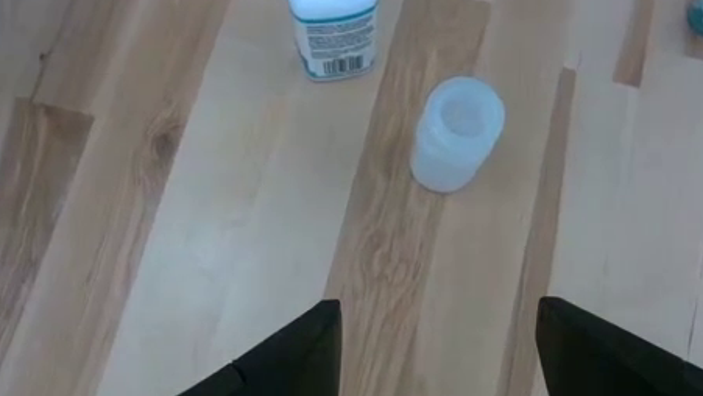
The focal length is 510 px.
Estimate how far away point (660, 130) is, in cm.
26.6
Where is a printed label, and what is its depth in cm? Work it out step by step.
Position in the image: (337, 44)
Endpoints: (299, 51), (375, 40)
Size in pixels = √((375 - 299)² + (51 - 40)²) = 77 px
Physical size ≈ 3.5 cm
Depth = focal length · physical size / size in pixels = 510 · 3.5 / 77 = 23.2 cm
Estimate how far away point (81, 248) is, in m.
0.238
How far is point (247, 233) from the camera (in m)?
0.244
